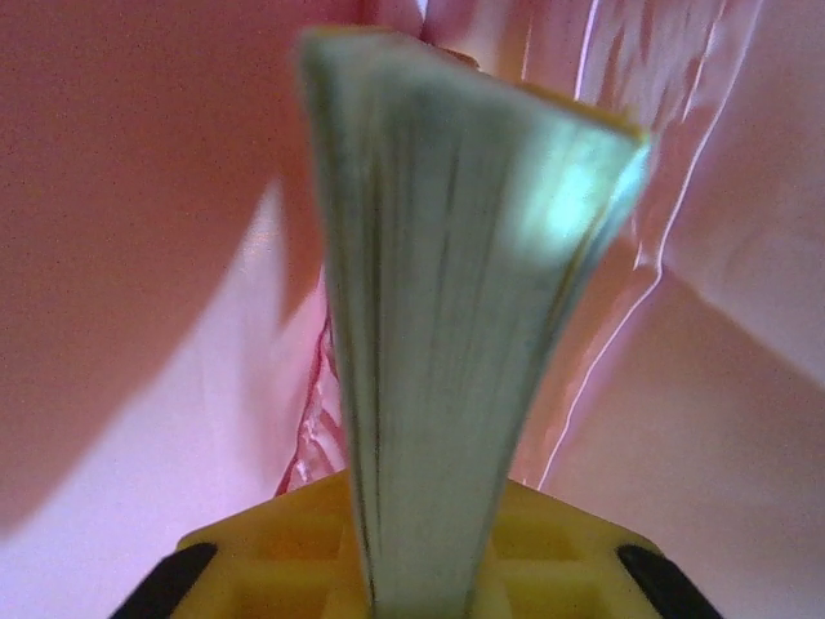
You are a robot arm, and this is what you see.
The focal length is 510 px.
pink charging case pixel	not in the image
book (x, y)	<451, 324>
